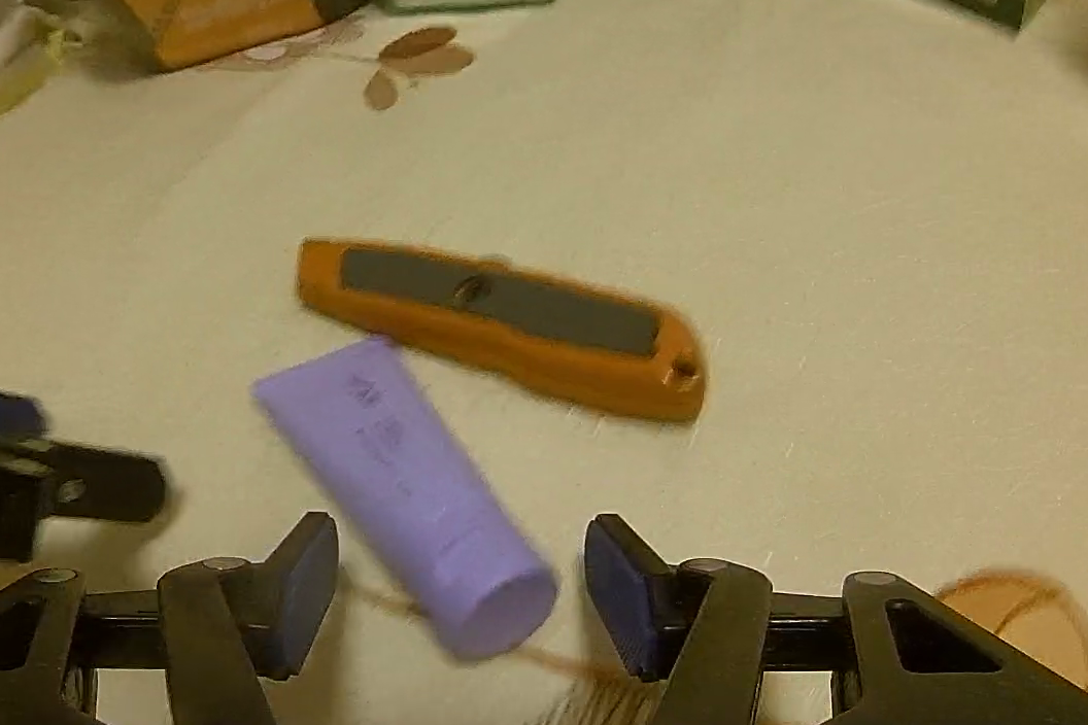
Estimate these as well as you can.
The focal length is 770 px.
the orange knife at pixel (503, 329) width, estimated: 3.2 centimeters.
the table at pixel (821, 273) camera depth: 23.1 centimeters.
